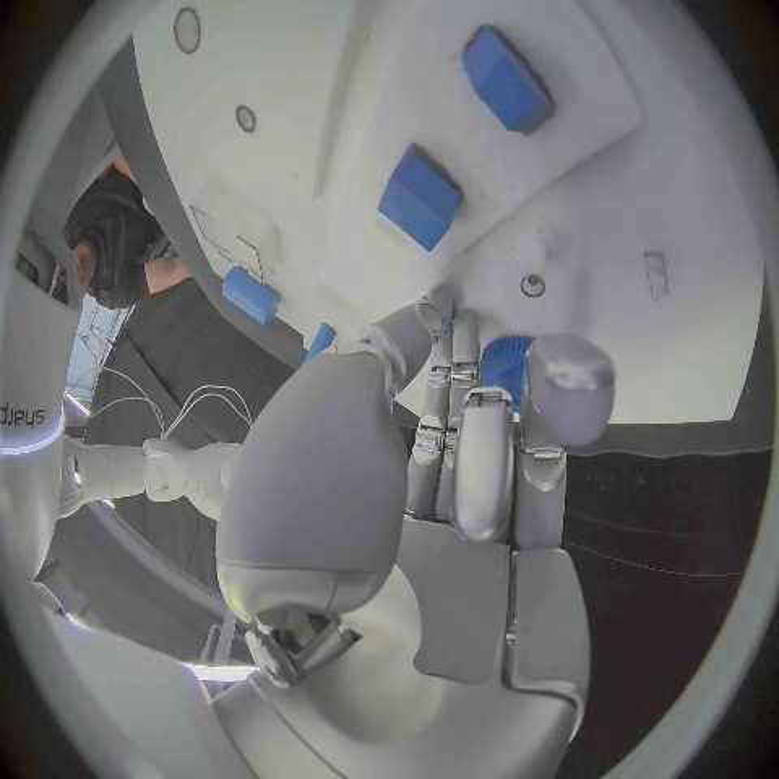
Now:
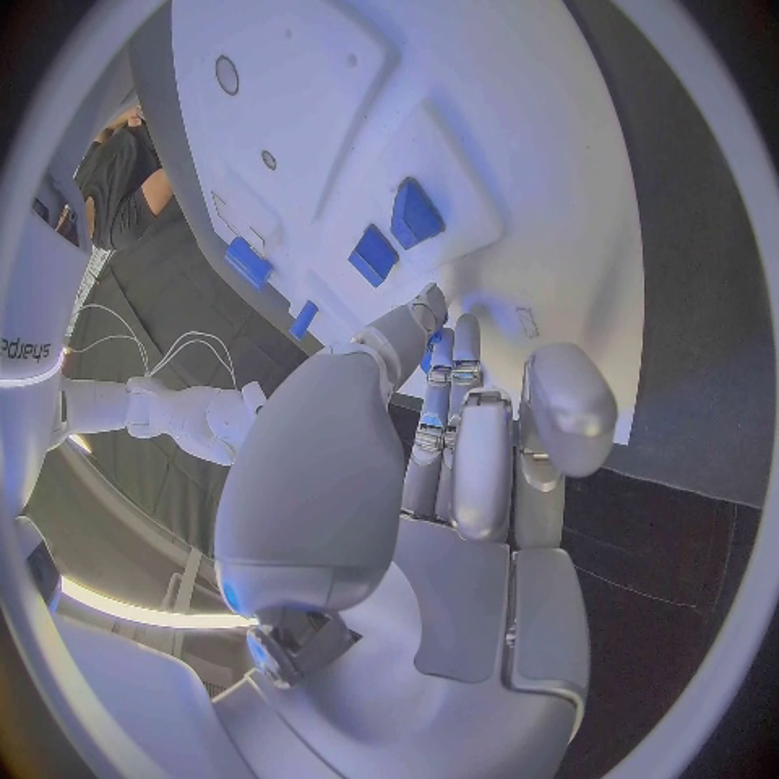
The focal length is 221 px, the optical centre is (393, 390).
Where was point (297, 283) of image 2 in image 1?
[308, 306]
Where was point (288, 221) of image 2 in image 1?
[283, 216]
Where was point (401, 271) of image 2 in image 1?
[464, 226]
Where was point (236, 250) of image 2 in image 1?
[233, 282]
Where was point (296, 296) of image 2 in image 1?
[308, 324]
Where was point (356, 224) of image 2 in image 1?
[381, 163]
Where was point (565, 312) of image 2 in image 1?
[704, 250]
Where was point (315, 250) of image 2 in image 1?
[323, 246]
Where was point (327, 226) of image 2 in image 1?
[335, 195]
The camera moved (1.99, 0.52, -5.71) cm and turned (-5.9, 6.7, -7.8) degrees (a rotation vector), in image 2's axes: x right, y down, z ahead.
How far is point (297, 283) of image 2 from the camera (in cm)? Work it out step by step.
Match in image 1: (308, 306)
Lens distortion: too large to triangulate
Depth ≈ 23.9 cm
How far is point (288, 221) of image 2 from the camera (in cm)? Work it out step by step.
Match in image 1: (283, 216)
Lens distortion: too large to triangulate
Depth ≈ 15.1 cm
